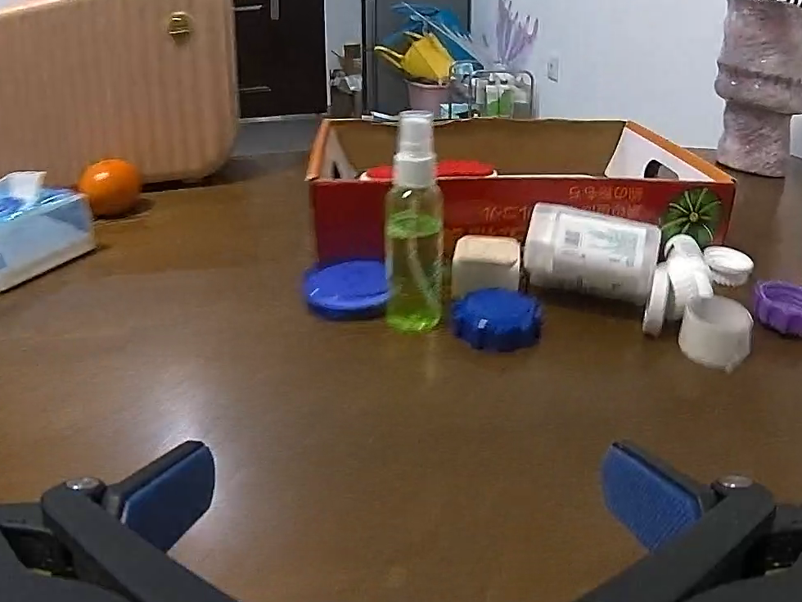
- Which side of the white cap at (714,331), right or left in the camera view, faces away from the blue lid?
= right
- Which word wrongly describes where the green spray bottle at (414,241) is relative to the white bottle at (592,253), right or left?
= right
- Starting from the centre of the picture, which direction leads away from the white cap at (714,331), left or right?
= left
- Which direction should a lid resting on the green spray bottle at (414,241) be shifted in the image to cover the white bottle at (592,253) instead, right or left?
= right
